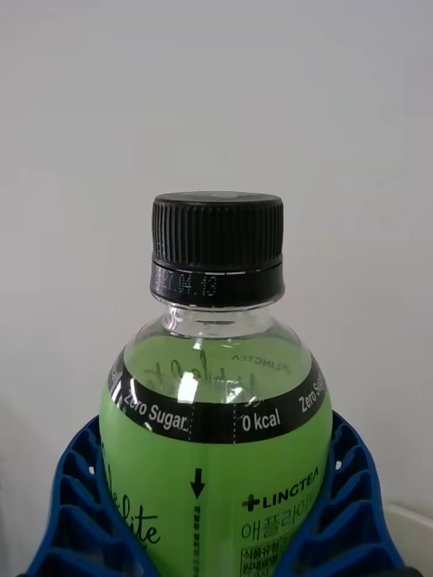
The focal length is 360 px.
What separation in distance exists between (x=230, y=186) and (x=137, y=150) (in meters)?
0.078

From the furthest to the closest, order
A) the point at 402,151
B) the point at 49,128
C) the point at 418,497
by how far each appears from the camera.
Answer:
the point at 49,128, the point at 418,497, the point at 402,151

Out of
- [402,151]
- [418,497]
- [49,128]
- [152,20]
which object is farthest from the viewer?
[49,128]

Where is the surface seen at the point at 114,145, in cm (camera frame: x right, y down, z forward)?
(-7.6, -10.9, 26.5)

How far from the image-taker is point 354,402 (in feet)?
0.794

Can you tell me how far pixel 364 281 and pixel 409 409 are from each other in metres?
0.090

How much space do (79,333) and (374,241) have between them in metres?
0.292

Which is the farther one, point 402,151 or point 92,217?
point 92,217

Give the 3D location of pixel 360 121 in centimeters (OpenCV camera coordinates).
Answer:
(7.7, -8.9, 18.6)

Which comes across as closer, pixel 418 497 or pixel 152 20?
pixel 152 20

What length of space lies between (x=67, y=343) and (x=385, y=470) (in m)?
0.318

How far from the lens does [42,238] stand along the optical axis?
13.43 inches

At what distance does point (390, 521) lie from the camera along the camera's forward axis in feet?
0.835

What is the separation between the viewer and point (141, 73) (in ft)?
0.774

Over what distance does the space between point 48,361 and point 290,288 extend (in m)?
0.313

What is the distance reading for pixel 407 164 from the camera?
0.597 feet

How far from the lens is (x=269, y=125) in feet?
0.686

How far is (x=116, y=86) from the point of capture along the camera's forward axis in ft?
0.814

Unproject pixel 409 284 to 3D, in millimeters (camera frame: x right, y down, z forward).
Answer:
(111, -3, 201)

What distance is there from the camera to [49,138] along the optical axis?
295 mm

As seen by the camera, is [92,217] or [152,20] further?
[92,217]

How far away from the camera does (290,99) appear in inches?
7.84

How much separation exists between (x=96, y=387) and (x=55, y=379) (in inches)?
2.73
